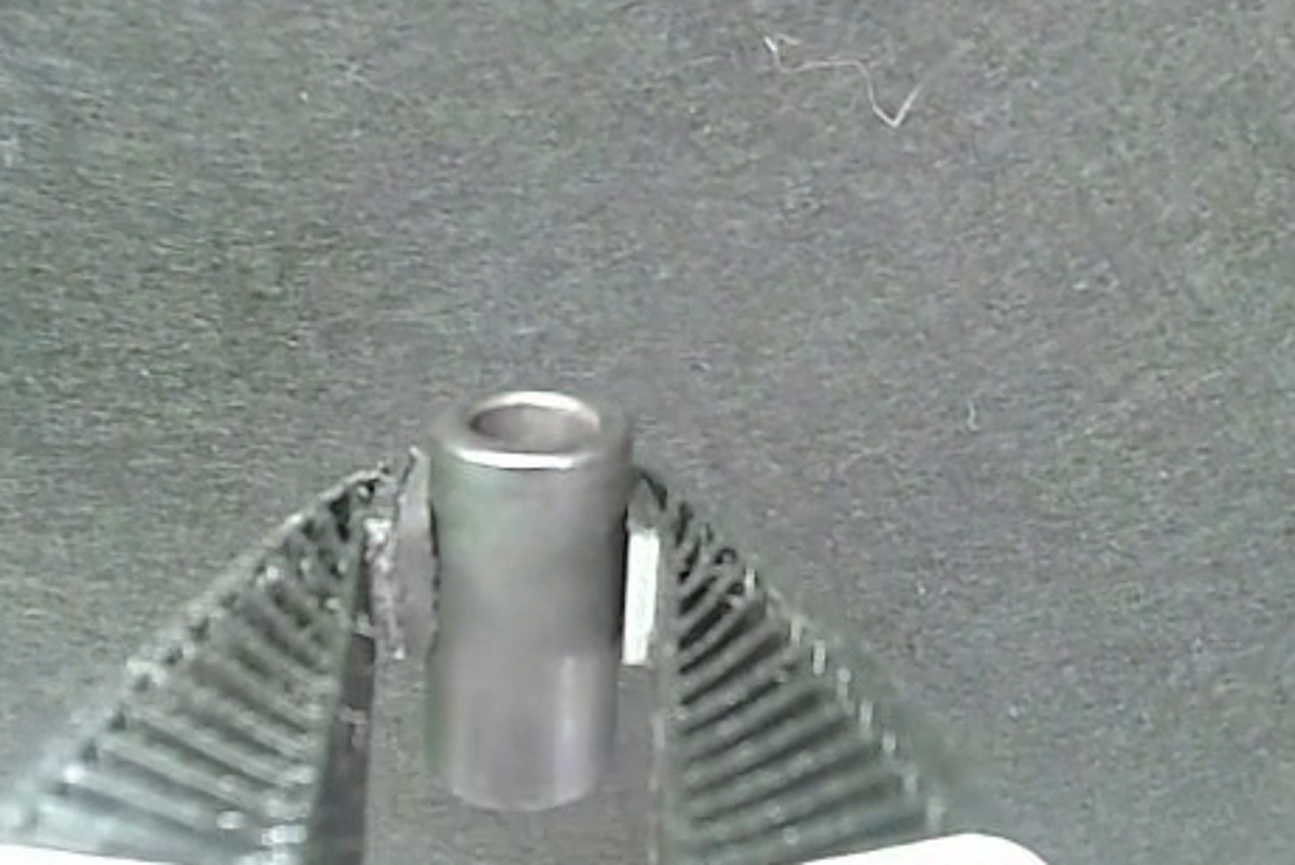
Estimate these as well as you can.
Determine whether the grey sleeve at (530, 618) is wider than 0.84 cm. (Y/N) -> Y
What's the end-to-end length of the grey sleeve at (530, 618) (cm)? -> My estimate is 4.2 cm.
i need the depth for the grey sleeve at (530, 618)
(in cm) -> Somewhere near 12.3 cm.
